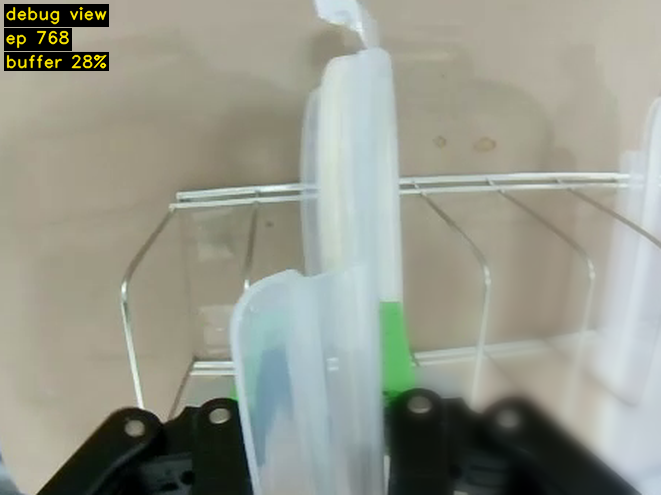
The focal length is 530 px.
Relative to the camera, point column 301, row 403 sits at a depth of 4.1 inches.
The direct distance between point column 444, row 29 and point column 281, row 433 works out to 7.7 inches.
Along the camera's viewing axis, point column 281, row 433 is 4.1 inches out.
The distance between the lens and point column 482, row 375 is 11.2 inches.
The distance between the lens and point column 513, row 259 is 10.5 inches.
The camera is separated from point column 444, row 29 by 9.0 inches.
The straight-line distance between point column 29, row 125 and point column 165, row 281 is 4.1 inches.
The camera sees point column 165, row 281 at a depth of 10.0 inches.
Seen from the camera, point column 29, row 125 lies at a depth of 8.9 inches.
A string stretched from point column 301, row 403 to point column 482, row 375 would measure 8.1 inches.
